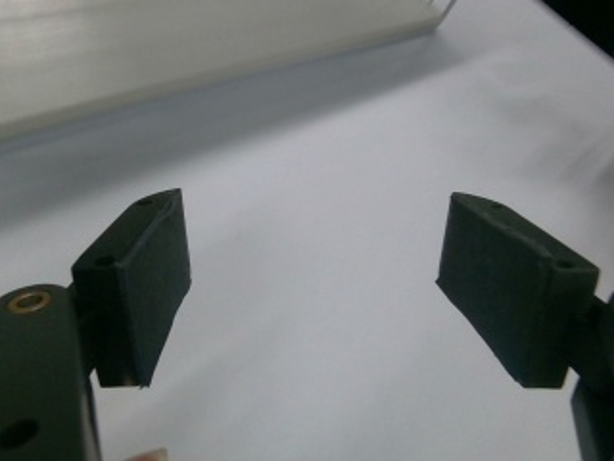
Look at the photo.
<question>What's the distance to pixel (590, 62) from the camera position? [meters] Digits only.</question>
<answer>0.48</answer>
<question>What depth would a depth sensor at the camera report for pixel (133, 308)? [meters] Digits only.</question>
<answer>0.07</answer>
<question>Could you work out the distance between pixel (290, 379) and pixel (590, 62)? [meters] Digits only.</question>
<answer>0.52</answer>
<question>Could you check which is nearer to the camera, pixel (545, 62) or pixel (190, 429)?</question>
<answer>pixel (190, 429)</answer>
<question>Pixel (190, 75) vs pixel (252, 377): is the first one nearer the camera?</question>
<answer>no</answer>
<question>Work out how far pixel (190, 75) is from pixel (545, 62). [meters] Digits only.</question>
<answer>0.39</answer>
<question>How far back from the lens is pixel (290, 379)? [meters] Digits only.</question>
<answer>0.18</answer>
<question>Find the distance between pixel (133, 308) and pixel (252, 377). [meters] Digits only.</question>
<answer>0.11</answer>
